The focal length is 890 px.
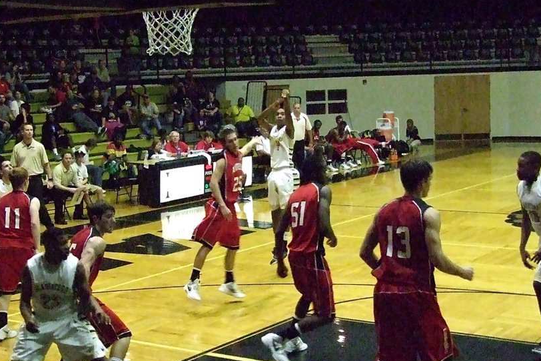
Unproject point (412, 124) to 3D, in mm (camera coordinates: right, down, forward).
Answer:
(4105, -1622, 25768)

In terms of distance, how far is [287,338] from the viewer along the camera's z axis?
6.59 meters

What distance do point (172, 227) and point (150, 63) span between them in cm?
1254

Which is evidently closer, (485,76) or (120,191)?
(120,191)

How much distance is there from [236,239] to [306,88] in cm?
1967

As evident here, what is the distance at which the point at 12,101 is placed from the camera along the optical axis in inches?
696

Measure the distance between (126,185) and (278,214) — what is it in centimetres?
630

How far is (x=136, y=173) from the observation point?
16.8 meters

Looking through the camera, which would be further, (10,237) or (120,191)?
(120,191)

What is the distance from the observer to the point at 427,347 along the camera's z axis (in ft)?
16.0

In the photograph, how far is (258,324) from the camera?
310 inches

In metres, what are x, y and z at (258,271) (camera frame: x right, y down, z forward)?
(-0.13, 1.04, 10.15)

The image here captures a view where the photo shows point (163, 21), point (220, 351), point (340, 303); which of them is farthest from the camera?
point (163, 21)

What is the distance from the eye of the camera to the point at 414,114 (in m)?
28.7

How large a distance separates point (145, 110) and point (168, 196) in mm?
5042

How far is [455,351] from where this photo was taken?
504cm

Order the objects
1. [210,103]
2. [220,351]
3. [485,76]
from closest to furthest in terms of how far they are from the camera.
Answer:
[220,351] → [210,103] → [485,76]

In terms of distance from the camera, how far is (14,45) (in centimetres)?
2099

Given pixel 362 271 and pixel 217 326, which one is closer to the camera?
pixel 217 326

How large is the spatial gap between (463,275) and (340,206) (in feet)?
33.9

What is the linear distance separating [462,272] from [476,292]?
13.8 ft

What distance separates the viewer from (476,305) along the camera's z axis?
8343 mm

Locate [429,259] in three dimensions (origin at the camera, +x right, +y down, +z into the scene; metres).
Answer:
(0.88, 0.43, 4.89)
